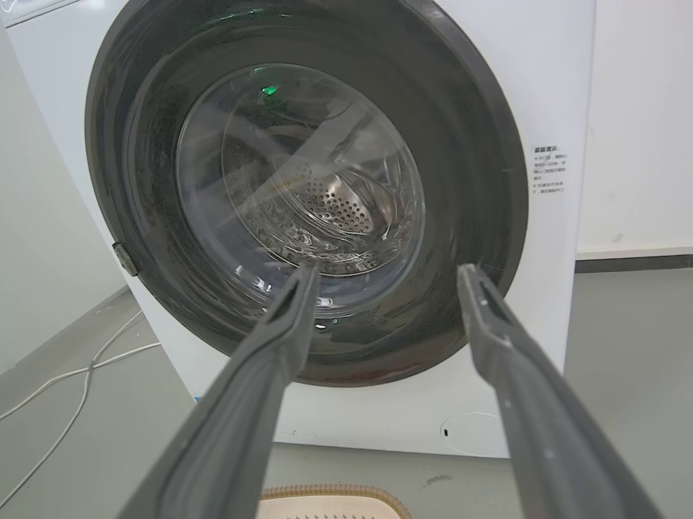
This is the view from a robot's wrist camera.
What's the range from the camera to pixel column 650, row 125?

~721 mm

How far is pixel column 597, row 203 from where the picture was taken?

~843 mm

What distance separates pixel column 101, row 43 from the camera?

~383 mm

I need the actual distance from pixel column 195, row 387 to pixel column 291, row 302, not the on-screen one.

~644 mm

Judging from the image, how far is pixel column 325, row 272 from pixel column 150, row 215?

~227 mm

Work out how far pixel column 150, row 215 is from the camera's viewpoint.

~461 mm

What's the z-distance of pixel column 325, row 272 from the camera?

~504 mm

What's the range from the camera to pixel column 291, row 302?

~98 mm

